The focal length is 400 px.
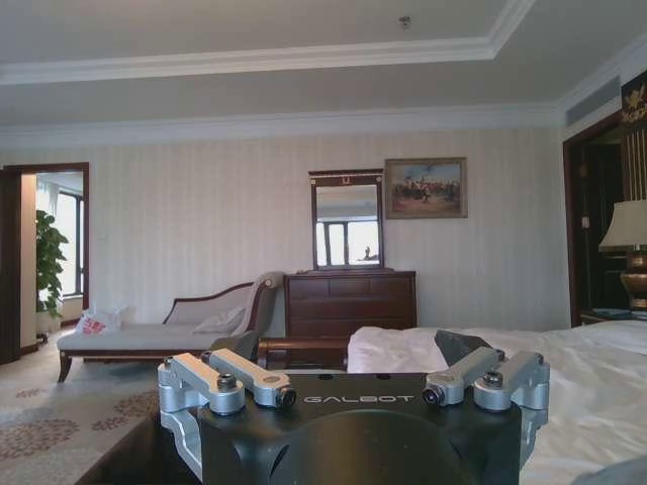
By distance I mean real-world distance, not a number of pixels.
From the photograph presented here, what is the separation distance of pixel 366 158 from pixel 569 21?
1874mm

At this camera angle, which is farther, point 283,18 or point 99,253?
point 99,253

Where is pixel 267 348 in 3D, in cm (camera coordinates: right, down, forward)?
(-27.7, 49.9, 199.0)

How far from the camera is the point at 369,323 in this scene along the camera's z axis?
339.8 centimetres

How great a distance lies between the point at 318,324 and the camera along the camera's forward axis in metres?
3.406

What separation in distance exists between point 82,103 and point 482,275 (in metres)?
3.914

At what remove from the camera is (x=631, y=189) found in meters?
2.880

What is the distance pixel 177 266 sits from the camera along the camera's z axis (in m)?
3.883

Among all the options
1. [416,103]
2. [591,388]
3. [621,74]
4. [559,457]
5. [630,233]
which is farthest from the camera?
[416,103]

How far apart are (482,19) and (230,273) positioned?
9.575 ft

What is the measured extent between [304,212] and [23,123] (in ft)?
9.304

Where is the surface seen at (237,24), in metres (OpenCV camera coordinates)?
(-0.563, -1.470, 2.606)

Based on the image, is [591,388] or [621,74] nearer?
[591,388]

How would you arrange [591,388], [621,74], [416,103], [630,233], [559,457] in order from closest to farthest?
[559,457], [591,388], [630,233], [621,74], [416,103]

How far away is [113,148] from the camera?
3.936m

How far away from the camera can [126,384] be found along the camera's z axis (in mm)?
3078

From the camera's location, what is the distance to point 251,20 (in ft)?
8.413

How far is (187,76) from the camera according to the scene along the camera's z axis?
301.3 cm

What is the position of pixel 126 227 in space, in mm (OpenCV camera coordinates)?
(-1921, -199, 3901)

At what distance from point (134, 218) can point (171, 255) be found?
511mm

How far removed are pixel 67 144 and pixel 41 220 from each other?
48.69 inches

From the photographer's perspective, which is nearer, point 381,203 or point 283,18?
point 283,18

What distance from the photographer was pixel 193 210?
12.809 feet
